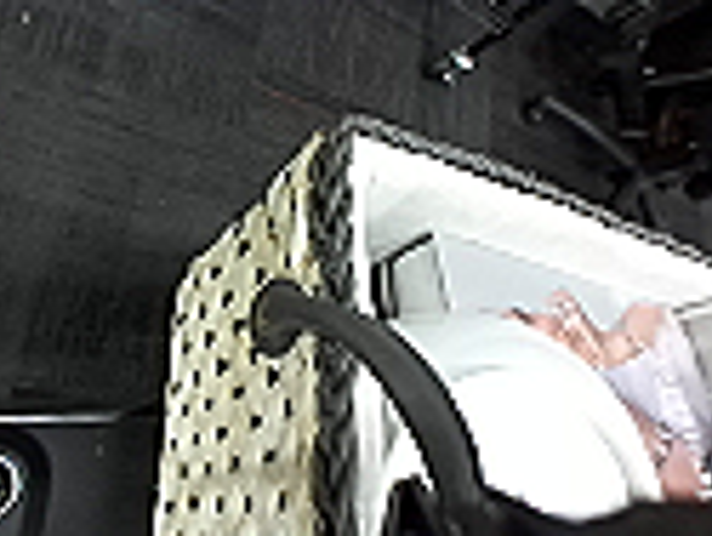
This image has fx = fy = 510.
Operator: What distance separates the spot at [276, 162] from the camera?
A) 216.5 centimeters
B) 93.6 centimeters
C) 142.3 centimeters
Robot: B) 93.6 centimeters
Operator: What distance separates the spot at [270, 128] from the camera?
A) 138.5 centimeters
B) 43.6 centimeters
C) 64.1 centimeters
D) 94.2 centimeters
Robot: D) 94.2 centimeters
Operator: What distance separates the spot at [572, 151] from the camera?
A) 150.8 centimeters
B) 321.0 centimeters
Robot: A) 150.8 centimeters
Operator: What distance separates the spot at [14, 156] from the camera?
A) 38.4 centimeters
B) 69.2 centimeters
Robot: B) 69.2 centimeters
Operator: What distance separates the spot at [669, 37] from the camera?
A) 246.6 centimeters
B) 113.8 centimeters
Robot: B) 113.8 centimeters
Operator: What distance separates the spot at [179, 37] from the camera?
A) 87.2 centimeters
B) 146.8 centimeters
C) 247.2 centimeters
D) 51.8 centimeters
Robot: A) 87.2 centimeters
